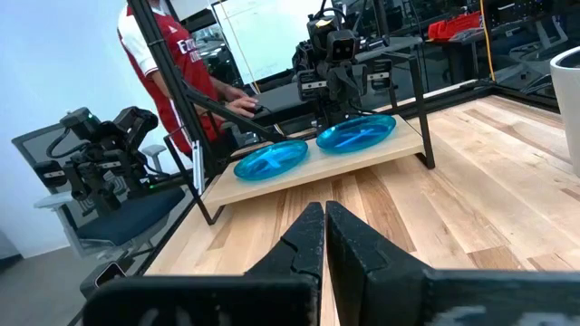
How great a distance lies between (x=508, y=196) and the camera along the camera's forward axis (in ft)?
1.172

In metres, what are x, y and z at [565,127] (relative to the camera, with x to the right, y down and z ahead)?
(0.311, -0.042, 0.334)

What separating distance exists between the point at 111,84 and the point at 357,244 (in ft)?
10.619

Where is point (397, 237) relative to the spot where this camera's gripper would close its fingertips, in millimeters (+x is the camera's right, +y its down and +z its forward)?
(115, 71, 245)

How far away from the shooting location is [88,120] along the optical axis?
701mm

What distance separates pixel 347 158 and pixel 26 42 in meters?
3.173

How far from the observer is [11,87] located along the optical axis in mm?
2454

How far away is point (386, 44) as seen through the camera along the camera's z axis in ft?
3.322

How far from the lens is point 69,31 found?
8.233 feet

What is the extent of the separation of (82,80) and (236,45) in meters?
1.469

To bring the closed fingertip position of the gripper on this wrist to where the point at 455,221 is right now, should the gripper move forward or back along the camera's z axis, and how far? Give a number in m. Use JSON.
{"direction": "forward", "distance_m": 0.239}

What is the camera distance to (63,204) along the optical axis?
155.6 cm

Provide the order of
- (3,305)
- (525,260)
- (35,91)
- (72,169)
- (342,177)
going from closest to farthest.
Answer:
1. (525,260)
2. (342,177)
3. (72,169)
4. (3,305)
5. (35,91)

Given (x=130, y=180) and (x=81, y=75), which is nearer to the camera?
(x=130, y=180)

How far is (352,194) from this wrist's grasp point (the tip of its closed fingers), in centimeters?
38.4

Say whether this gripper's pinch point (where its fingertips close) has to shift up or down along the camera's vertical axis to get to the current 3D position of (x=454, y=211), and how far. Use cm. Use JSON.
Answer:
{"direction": "down", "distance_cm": 4.1}

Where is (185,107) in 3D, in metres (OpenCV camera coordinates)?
(-0.274, -0.143, 0.739)

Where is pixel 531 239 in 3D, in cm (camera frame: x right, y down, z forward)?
(23.7, 7.6, 29.0)

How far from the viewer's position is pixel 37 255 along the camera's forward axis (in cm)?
290.9

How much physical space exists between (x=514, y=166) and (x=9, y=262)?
4.287 meters

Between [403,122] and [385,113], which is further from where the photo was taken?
[385,113]

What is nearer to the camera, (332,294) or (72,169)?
(332,294)

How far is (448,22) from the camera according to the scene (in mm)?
2316

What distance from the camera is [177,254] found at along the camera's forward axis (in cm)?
49.0

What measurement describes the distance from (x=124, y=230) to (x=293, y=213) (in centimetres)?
129.7

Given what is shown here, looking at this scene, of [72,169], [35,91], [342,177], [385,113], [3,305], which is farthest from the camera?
[35,91]

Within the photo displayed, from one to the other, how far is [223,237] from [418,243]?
12.01 inches
